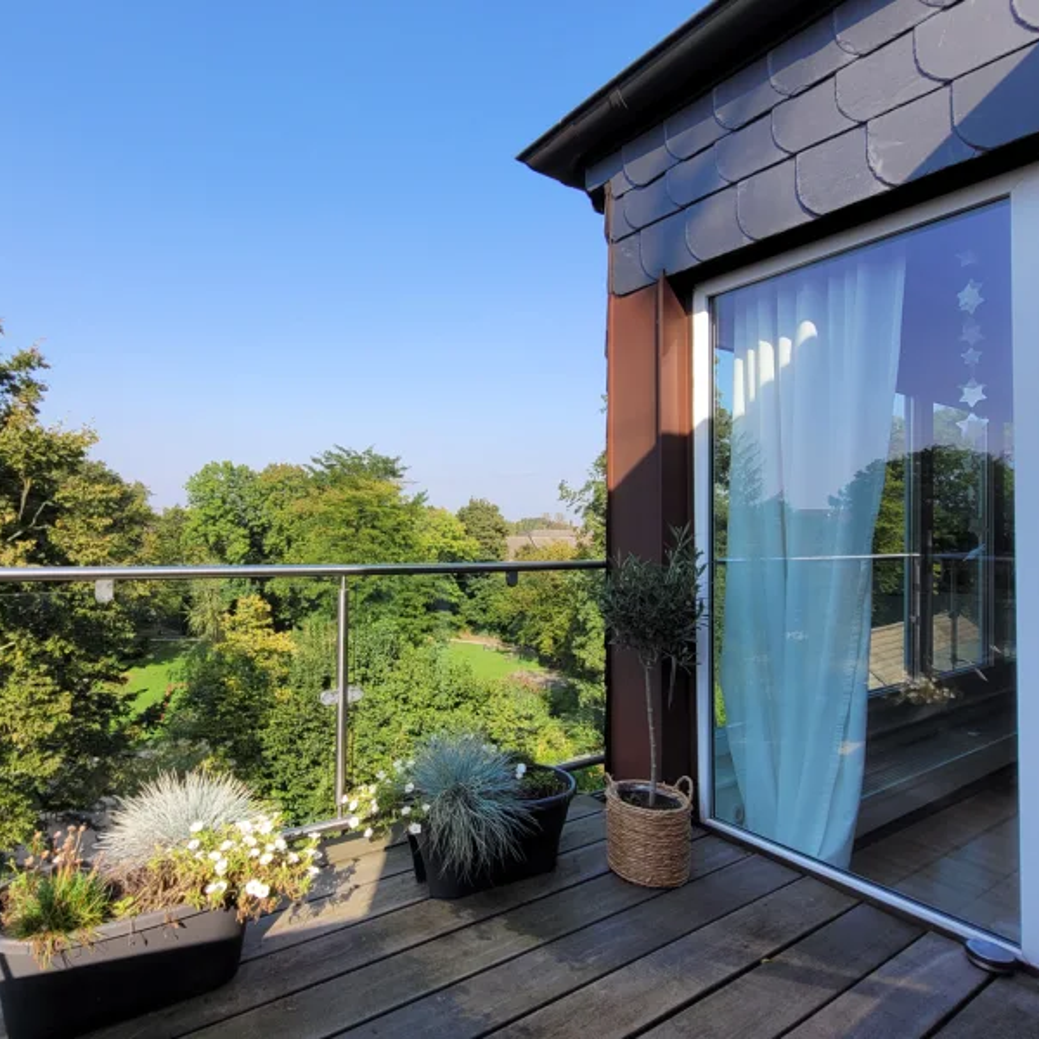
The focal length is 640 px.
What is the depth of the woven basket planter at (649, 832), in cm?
199.8
